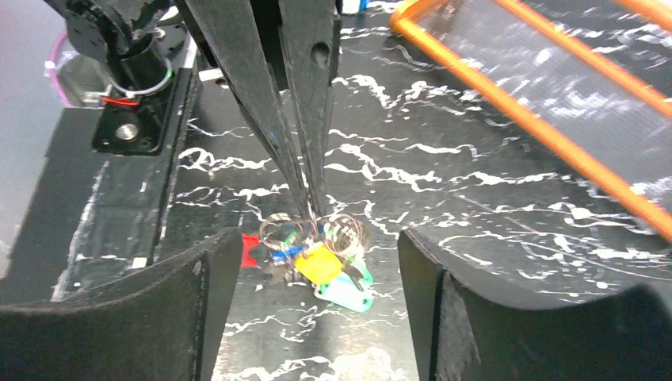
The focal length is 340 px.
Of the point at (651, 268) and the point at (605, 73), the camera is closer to the point at (651, 268).
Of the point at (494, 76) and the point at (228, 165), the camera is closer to the point at (228, 165).
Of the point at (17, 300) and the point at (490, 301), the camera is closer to the point at (490, 301).
